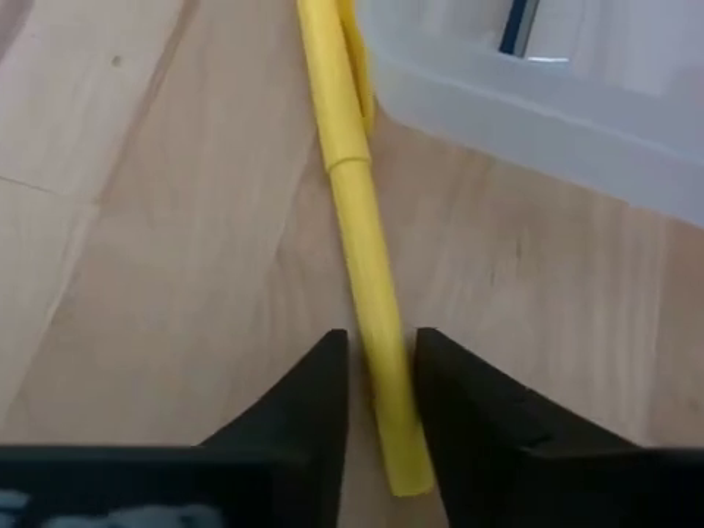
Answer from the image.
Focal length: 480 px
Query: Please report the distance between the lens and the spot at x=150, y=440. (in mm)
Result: Roughly 97 mm.
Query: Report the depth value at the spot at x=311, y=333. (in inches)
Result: Roughly 4.0 in.
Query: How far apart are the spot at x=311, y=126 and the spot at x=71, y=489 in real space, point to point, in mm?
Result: Roughly 94 mm.
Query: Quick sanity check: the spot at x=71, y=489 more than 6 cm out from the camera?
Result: No.
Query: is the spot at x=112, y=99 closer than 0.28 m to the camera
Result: Yes.
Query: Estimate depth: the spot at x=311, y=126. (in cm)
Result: Roughly 11.3 cm.
